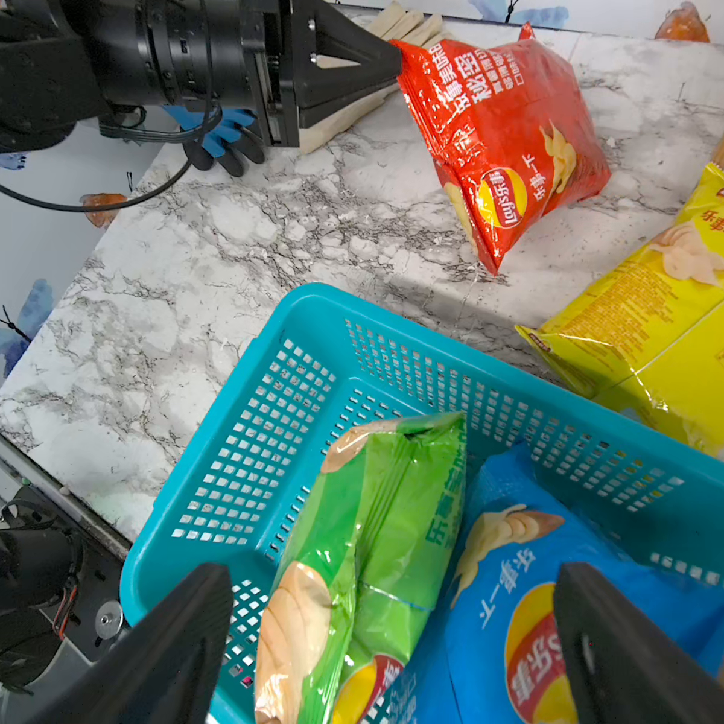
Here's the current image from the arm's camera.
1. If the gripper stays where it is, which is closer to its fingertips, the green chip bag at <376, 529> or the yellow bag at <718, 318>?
the green chip bag
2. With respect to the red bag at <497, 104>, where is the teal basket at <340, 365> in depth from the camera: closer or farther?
farther
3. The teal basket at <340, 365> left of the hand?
yes
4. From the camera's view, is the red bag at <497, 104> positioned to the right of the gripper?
yes
